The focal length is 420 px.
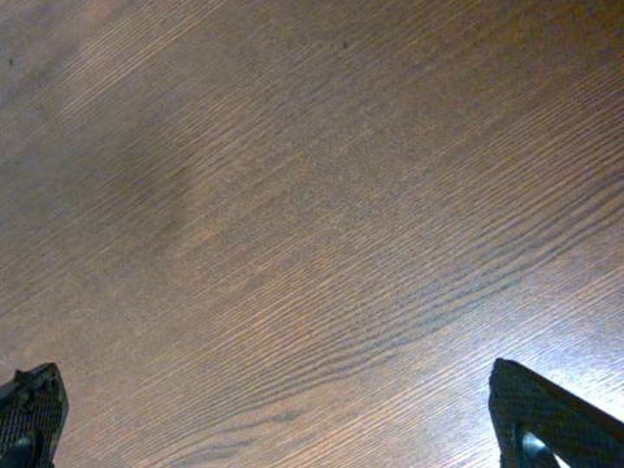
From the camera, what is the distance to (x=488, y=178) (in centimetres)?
28.6

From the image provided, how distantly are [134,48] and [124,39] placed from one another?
0.040ft

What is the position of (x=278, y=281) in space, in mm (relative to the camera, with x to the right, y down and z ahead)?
(-23, 32, 287)

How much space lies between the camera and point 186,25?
1.008ft

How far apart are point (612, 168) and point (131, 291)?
32.7cm

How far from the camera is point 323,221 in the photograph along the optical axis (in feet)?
0.948

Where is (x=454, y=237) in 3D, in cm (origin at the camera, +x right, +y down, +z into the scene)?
(9.1, 0.2, 28.4)

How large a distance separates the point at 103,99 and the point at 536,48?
30.6 centimetres

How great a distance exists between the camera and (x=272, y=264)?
288mm

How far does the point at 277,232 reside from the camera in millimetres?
290

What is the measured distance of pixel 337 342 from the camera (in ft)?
0.924

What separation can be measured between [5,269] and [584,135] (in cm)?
41.6

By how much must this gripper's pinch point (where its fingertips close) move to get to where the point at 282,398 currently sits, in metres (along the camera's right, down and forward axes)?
(-0.009, 0.075, 0.186)

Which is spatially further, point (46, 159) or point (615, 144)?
point (46, 159)

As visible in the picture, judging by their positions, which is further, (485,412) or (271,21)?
(271,21)

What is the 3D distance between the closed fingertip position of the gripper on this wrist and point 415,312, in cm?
20.2

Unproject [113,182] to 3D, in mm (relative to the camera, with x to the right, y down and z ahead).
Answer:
(-147, -38, 299)

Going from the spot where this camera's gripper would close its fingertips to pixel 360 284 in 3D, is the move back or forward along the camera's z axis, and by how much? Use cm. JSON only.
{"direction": "forward", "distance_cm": 19.0}

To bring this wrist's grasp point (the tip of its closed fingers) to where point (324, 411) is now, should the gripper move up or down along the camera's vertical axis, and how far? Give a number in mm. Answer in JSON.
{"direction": "down", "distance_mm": 82}

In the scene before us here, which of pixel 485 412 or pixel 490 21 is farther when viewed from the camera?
pixel 490 21

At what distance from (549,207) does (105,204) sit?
0.991 ft

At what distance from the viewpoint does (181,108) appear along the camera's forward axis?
11.87 inches

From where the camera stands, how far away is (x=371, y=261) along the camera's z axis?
0.935 feet

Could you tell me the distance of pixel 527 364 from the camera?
275 millimetres

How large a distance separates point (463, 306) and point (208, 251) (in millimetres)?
172
